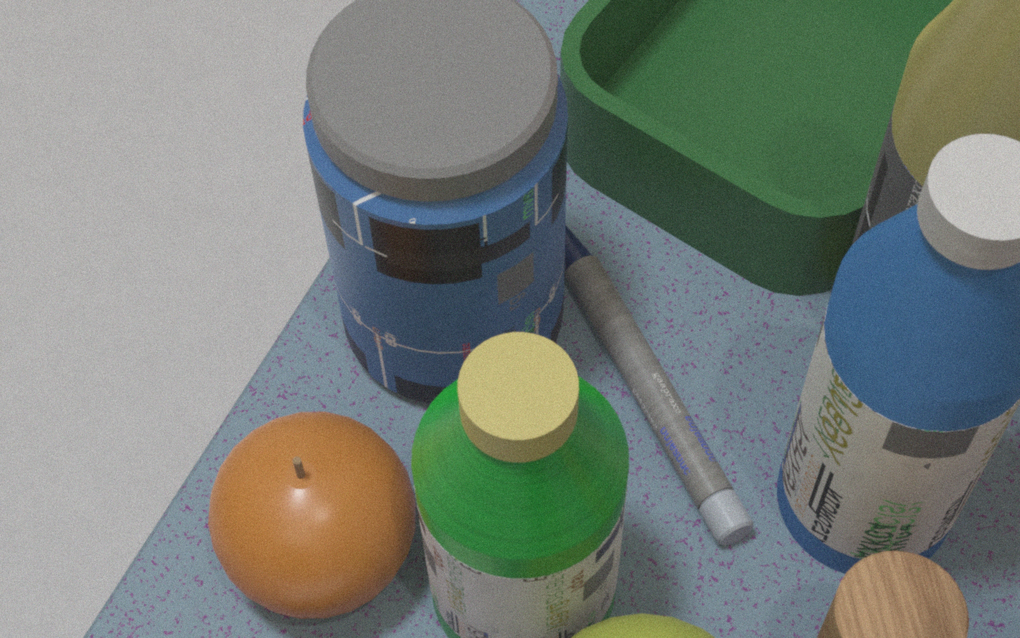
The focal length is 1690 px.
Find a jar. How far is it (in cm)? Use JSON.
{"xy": [438, 181], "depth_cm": 45.4}
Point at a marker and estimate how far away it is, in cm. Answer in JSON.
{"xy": [656, 395], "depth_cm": 55.6}
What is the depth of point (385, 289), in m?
0.505
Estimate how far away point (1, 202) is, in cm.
140.7
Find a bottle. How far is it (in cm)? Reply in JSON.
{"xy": [912, 366], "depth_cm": 42.6}
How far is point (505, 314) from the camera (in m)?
0.521
